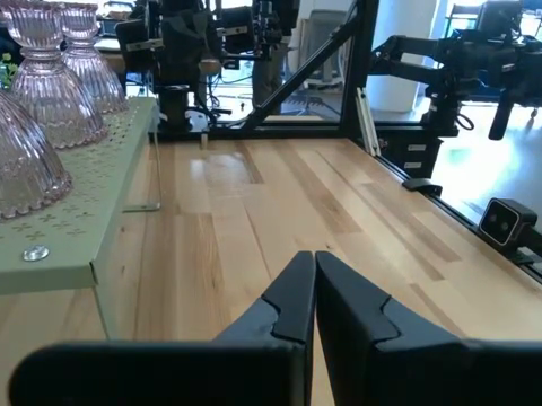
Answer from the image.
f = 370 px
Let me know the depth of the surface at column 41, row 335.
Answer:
29.9 cm
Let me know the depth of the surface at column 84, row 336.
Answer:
30.1 cm
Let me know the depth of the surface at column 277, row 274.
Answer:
38.6 cm
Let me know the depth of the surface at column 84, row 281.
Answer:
15.5 cm
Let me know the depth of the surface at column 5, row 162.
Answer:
18.4 cm
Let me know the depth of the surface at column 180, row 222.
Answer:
46.9 cm
